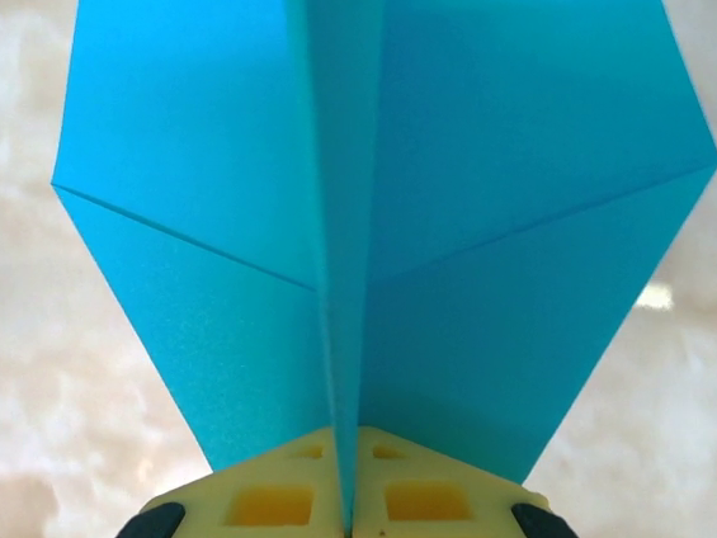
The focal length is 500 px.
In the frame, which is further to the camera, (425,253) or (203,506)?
(425,253)

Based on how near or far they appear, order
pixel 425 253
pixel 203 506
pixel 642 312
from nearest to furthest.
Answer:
1. pixel 203 506
2. pixel 425 253
3. pixel 642 312

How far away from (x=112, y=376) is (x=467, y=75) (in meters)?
0.129

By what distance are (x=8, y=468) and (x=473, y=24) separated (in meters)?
0.180

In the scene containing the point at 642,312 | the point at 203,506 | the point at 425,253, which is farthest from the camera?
the point at 642,312

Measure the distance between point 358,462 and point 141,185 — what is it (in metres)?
0.063

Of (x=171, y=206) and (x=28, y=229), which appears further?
(x=28, y=229)

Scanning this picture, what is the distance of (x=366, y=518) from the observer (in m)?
0.061

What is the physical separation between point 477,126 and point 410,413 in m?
0.053

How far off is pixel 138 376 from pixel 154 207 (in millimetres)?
76

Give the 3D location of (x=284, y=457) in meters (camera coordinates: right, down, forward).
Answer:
(-0.011, 0.029, 0.077)

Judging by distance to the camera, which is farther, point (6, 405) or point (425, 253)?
point (6, 405)

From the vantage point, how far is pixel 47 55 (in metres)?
0.140

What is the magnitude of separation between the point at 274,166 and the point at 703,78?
0.379 feet

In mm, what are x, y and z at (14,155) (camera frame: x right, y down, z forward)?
(-102, -34, 144)

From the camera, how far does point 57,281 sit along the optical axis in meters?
0.146

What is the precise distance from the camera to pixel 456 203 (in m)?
0.087

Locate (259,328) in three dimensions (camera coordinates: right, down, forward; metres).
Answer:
(-0.018, 0.011, 0.091)

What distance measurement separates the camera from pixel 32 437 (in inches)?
5.98

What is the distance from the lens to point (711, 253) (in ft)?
0.434

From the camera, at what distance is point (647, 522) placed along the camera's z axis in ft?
0.459

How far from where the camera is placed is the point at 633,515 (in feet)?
0.459

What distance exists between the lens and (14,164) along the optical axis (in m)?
0.144
